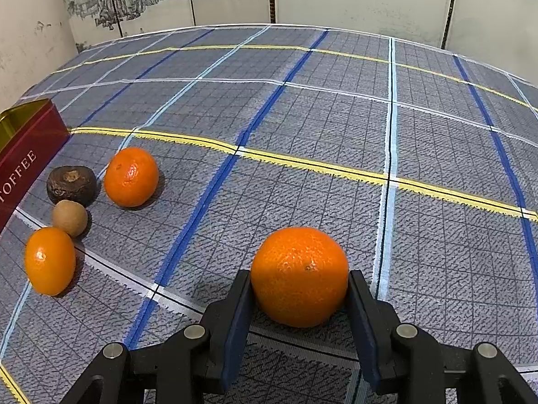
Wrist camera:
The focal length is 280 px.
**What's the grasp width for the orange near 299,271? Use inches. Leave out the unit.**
1.5

